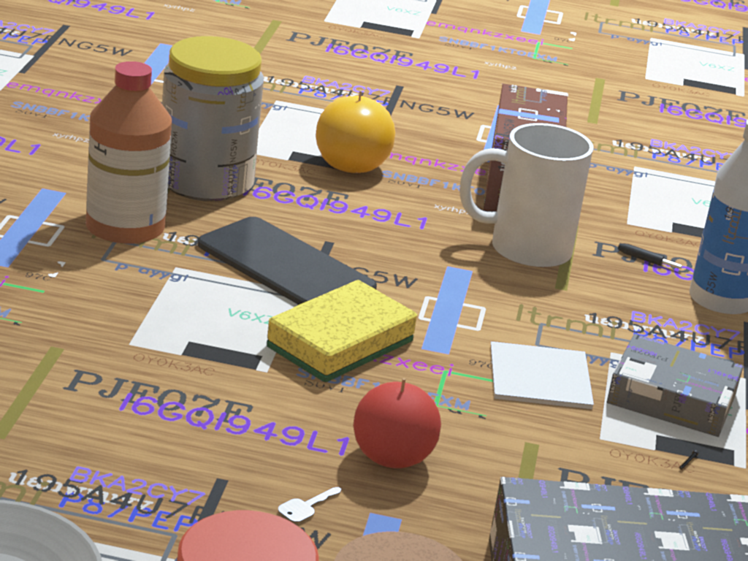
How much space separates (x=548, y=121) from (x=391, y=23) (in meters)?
0.431

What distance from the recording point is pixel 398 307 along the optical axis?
1.381 meters

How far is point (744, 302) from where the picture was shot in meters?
1.488

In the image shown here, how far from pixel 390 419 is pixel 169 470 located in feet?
0.510

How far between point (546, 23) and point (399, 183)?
0.491m

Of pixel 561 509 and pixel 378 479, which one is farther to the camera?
pixel 378 479

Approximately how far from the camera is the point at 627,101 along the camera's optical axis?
1.866 metres

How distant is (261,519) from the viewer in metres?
1.002

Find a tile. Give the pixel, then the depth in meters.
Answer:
[540,375], 1.360 meters

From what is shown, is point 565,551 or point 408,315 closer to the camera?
point 565,551

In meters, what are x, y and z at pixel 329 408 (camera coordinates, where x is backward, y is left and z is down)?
(-1.294, 0.033, 0.095)

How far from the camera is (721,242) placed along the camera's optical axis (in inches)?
57.60

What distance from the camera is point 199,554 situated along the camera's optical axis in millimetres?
969

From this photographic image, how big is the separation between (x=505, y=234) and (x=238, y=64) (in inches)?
10.77

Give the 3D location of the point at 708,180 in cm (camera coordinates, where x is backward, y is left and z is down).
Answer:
(-171.7, -32.7, -9.8)

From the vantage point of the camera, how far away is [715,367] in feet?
4.448

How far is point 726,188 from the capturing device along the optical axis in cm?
144.4

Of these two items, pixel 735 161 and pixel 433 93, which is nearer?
pixel 735 161

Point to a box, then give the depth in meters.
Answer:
(675,384), 1.327 meters
